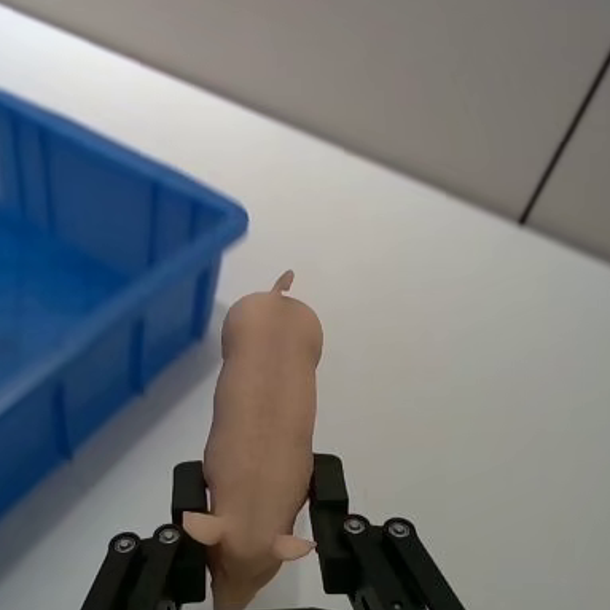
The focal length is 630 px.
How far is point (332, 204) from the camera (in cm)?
44.3
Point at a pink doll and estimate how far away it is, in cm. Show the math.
Position in the image: (261, 400)
Edges: (208, 439), (313, 444)
Size in the image = sqrt((313 - 208)**2 + (444 - 439)**2) = 105 px
Real size ~ 2.8 cm
Distance from the camera = focal length * real size / size in the image = 630 * 2.8 / 105 = 16.8 cm
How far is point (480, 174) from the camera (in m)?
0.465
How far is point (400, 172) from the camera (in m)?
0.497
